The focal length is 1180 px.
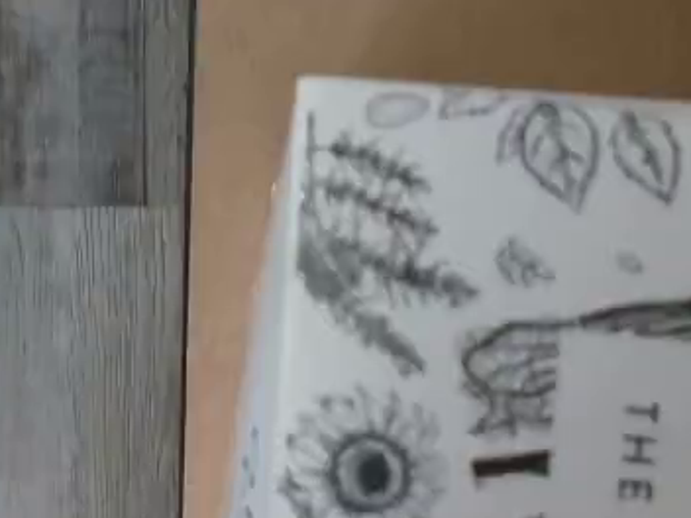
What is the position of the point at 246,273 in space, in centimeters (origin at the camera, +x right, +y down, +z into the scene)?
(-2.4, 0.4, 28.5)

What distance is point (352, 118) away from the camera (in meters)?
0.11

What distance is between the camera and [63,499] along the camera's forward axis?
1.166ft

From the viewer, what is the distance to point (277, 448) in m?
0.11

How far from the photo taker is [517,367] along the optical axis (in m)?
0.10

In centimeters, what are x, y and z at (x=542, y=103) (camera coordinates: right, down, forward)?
(1.7, -1.4, 10.7)

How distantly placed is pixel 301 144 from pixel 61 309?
0.26 m

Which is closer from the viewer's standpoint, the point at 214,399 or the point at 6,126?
the point at 214,399

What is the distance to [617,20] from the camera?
0.29 meters

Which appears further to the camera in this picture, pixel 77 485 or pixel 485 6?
pixel 77 485

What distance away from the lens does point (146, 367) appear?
358mm

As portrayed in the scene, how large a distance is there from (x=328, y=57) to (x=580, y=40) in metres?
0.06

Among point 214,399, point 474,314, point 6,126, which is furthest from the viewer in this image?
point 6,126

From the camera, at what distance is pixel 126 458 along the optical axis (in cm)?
35.7

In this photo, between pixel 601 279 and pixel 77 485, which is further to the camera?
pixel 77 485

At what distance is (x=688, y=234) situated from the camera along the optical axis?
0.11 m

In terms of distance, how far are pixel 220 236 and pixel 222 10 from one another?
0.05 meters

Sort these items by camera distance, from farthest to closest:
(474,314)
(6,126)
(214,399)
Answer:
1. (6,126)
2. (214,399)
3. (474,314)

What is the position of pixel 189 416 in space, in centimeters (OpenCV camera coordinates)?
(-3.8, 3.9, 28.7)

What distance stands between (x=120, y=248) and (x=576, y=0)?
0.497 ft

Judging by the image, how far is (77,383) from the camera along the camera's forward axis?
1.167ft

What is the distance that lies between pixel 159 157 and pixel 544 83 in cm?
12.4
